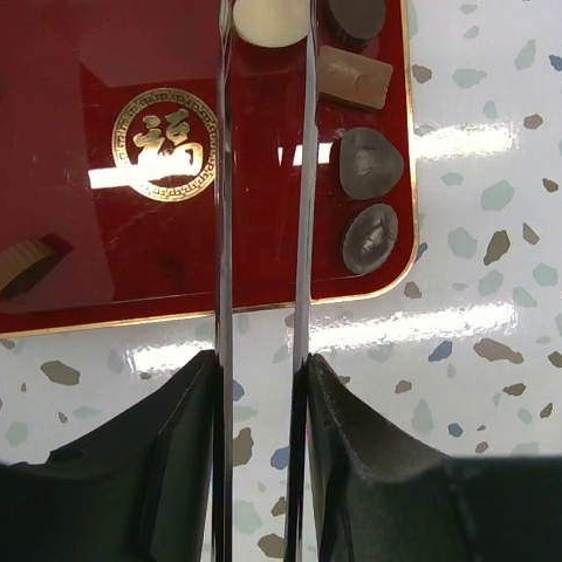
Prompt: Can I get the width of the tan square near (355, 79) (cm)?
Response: Close to 2 cm.

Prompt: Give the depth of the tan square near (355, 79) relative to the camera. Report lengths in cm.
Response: It's roughly 21 cm from the lens.

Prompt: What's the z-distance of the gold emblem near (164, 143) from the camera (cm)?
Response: Roughly 23 cm from the viewpoint.

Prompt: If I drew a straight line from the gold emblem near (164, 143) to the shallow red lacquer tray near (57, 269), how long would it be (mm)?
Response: Looks like 86 mm.

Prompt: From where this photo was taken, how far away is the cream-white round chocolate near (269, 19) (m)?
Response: Close to 0.21 m.

